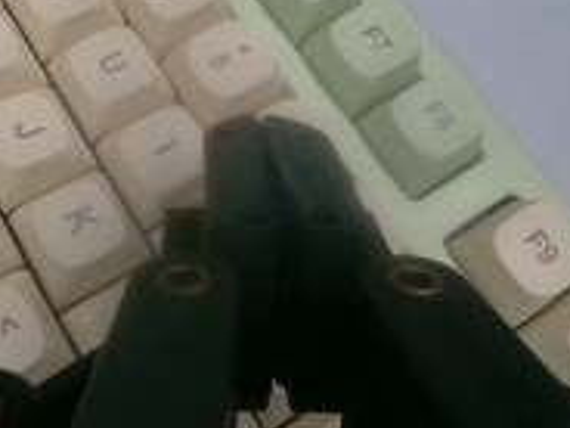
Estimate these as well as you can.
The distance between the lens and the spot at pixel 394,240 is 12.1 centimetres.
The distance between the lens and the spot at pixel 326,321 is 8.0 centimetres.
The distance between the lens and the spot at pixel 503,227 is 12.1 centimetres.
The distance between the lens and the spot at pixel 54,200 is 10.4 centimetres.
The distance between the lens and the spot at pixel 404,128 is 12.4 centimetres.
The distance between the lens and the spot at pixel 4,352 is 9.4 centimetres.
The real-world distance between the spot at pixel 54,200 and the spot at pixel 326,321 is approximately 5.0 centimetres.
